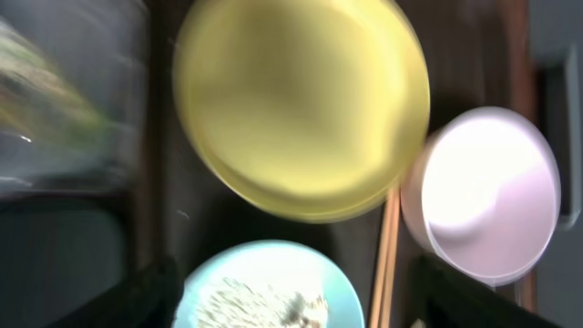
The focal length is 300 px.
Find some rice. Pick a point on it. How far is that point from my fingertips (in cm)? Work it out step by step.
Where the fingertips would meet: pixel (290, 269), depth ≈ 9.5 cm
Rice: pixel (238, 304), depth ≈ 21.0 cm
Forward = object depth - fingertip depth = 21.0 - 9.5 = 11.5 cm
Right of the fingertips ≈ -3.9 cm
Down from the fingertips ≈ 6.6 cm
Total distance = sqrt(forward^2 + right^2 + down^2) = sqrt(11.5^2 + (-3.9)^2 + 6.6^2) = 13.8 cm
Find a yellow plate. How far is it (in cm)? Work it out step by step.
Position in the image: (302, 83)
Opposite edges: (178, 111), (428, 111)
Apparent size = 428 - 178 = 250 px
True size ≈ 18.2 cm
Depth = focal length * true size / apparent size = 300 * 18.2 / 250 = 21.8 cm
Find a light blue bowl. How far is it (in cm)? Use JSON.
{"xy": [266, 259], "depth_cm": 21.5}
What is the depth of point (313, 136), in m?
0.23
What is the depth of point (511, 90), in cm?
27.4
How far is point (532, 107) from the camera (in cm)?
27.9
